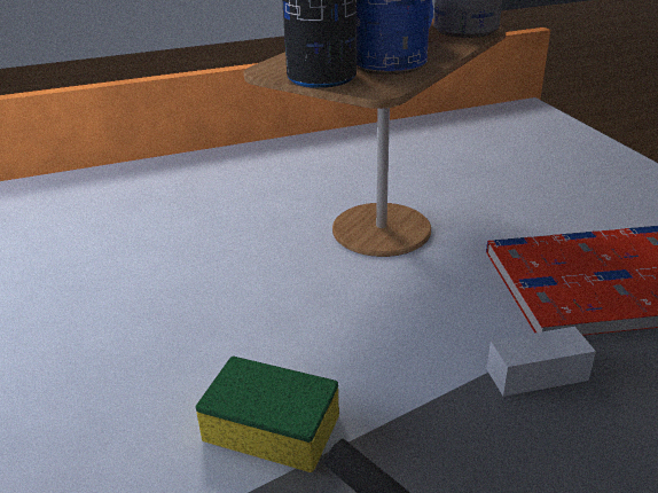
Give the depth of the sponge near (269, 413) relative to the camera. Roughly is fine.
Approx. 51 centimeters
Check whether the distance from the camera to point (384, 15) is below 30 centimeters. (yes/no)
No
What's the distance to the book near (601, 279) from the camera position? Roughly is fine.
Approx. 69 centimeters
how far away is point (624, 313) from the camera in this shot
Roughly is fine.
Approx. 64 centimeters
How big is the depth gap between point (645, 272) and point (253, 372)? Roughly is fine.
Approx. 15 centimeters
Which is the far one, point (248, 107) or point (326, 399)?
Point (248, 107)
